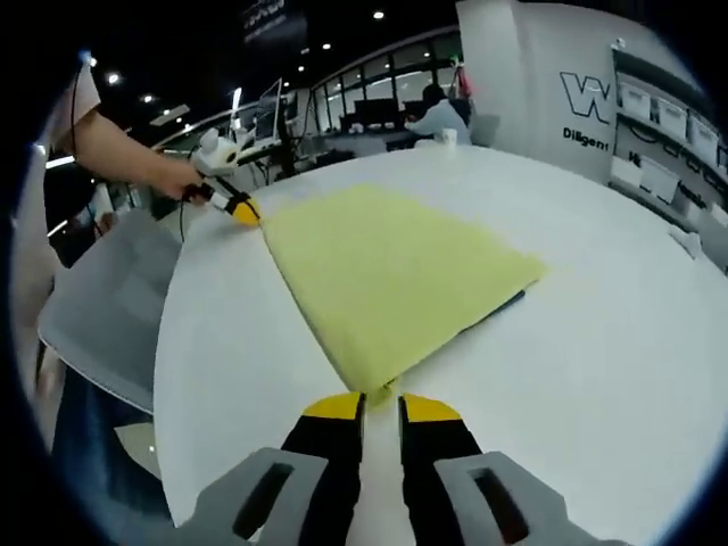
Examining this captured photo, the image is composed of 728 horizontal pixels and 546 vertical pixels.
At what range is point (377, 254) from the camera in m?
0.26

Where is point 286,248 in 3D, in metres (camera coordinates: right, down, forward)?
(-0.120, -0.048, 0.298)

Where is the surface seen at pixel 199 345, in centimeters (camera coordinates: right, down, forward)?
(-17.2, 5.8, 18.2)

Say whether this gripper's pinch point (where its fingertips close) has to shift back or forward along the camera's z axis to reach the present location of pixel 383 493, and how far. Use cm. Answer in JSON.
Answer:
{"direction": "back", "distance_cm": 3.7}

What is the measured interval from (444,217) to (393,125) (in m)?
2.83

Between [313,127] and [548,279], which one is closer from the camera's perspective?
[548,279]

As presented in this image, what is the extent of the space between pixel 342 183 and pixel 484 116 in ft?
6.82

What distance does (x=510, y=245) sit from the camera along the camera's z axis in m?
0.25

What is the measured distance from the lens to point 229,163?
333mm

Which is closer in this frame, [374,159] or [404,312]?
[404,312]

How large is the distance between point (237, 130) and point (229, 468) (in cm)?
721.1

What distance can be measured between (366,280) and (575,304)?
20.4cm

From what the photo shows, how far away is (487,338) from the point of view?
162mm

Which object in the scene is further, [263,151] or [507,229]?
[263,151]

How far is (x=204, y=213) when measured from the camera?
23.25 inches

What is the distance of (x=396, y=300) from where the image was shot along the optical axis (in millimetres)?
199

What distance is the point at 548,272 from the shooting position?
0.684ft

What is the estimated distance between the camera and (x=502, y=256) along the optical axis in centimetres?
23.4

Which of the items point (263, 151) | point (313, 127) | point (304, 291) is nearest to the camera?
point (304, 291)

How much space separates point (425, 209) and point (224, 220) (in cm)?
44.9

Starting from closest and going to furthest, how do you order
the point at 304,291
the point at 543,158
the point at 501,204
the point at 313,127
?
1. the point at 304,291
2. the point at 501,204
3. the point at 543,158
4. the point at 313,127

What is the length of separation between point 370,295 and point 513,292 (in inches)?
4.99

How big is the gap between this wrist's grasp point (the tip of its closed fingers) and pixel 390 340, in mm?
44

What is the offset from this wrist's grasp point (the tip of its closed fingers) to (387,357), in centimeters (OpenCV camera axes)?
(-0.5, -0.7, 3.0)

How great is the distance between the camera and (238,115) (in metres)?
4.41

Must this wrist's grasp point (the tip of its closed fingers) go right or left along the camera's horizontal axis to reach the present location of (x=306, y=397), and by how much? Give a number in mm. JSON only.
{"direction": "left", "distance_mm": 58}

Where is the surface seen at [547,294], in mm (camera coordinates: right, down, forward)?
(159, 8, 185)
